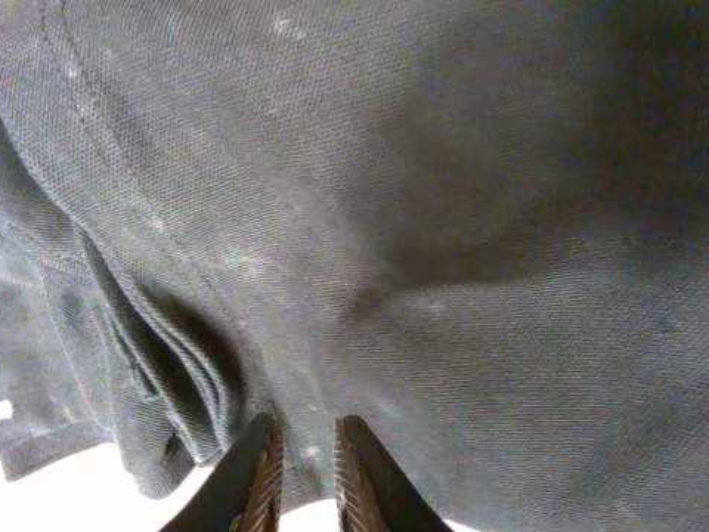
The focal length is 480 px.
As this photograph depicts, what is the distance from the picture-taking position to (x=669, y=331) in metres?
0.099

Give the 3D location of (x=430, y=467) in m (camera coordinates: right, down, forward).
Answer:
(0.020, 0.054, 0.131)

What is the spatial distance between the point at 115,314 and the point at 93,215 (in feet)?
0.105

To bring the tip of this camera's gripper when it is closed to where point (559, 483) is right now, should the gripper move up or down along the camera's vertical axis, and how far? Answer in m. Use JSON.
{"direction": "down", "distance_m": 0.018}

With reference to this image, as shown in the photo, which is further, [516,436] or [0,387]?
[0,387]

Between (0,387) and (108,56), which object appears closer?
(108,56)

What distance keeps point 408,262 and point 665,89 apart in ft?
0.183

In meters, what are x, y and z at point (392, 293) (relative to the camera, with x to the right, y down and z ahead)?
(0.009, 0.006, 0.115)

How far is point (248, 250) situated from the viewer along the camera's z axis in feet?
0.386

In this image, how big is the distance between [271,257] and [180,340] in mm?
40

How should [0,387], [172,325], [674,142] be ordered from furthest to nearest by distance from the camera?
[0,387] > [172,325] > [674,142]

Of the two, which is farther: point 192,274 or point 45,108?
point 192,274

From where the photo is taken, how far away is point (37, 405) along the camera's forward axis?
0.202 m

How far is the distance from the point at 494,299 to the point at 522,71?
0.153 ft

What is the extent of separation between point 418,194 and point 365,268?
2.2cm

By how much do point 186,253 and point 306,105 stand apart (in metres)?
0.052

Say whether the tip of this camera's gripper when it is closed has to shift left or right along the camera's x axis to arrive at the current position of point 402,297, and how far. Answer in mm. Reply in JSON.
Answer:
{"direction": "right", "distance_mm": 21}

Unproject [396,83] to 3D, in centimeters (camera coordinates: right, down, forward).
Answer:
(0.8, -3.4, 9.0)

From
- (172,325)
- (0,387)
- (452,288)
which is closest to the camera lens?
(452,288)

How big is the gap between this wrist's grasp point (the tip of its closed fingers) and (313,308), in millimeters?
35

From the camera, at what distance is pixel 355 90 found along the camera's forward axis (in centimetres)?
9.2

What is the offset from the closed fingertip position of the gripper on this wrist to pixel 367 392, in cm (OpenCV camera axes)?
(1.3, -0.1, 3.4)

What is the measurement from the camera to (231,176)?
4.26 inches

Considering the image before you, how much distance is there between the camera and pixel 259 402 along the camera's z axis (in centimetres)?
14.5

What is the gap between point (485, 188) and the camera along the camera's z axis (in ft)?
0.334

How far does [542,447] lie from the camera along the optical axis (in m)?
0.118

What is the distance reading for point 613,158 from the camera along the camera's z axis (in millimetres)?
93
